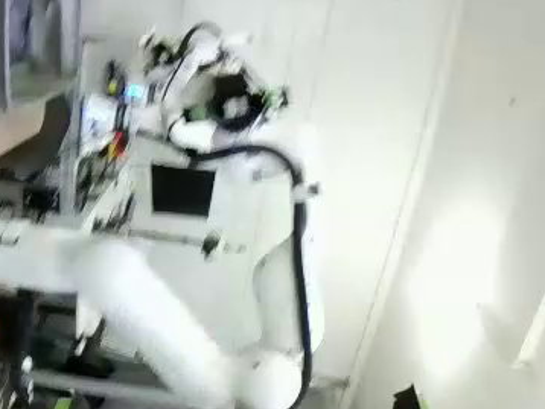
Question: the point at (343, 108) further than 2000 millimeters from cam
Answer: yes

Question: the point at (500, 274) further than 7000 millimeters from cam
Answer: no

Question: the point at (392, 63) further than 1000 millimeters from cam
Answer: yes

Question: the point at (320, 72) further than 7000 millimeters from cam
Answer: no

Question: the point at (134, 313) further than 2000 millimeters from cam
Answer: no

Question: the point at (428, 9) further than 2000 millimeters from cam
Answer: yes

